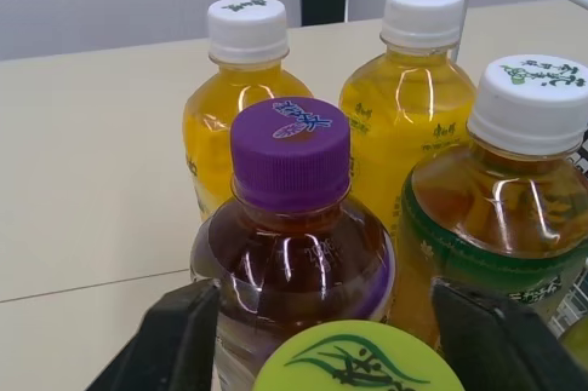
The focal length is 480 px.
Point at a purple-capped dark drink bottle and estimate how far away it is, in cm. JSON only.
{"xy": [300, 257], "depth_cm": 12.3}
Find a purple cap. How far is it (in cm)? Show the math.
Position in the image: (289, 139)
Edge pixels: (232, 154), (348, 154)
Size in the image = 348 - 232 = 116 px
Real size: about 2.7 cm
Depth = focal length * real size / size in the image = 480 * 2.7 / 116 = 11.2 cm
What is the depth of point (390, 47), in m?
0.188
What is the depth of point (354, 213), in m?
0.132
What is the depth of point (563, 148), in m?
0.125
